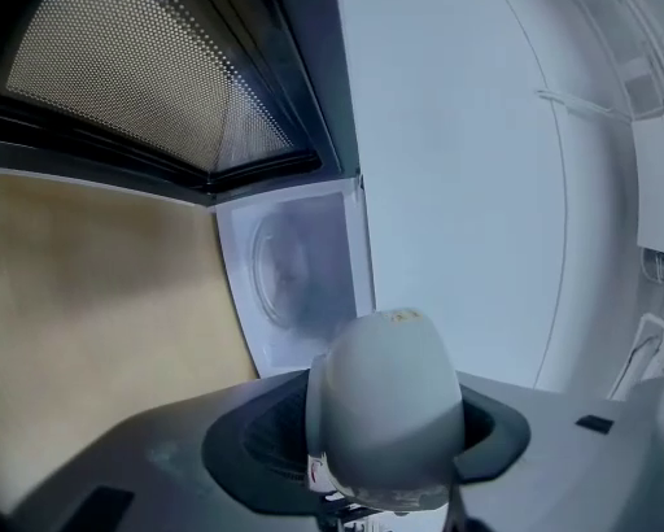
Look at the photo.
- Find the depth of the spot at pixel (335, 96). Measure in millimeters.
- Somewhere near 96 mm.
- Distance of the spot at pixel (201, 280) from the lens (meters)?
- Roughly 0.266 m from the viewpoint.
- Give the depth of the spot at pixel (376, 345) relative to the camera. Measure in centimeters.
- Somewhere near 8.6 cm.
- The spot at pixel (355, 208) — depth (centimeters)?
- Looks like 24.6 cm.
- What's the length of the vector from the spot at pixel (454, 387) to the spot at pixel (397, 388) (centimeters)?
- roughly 3.0 cm
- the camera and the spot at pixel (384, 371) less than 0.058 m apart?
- no
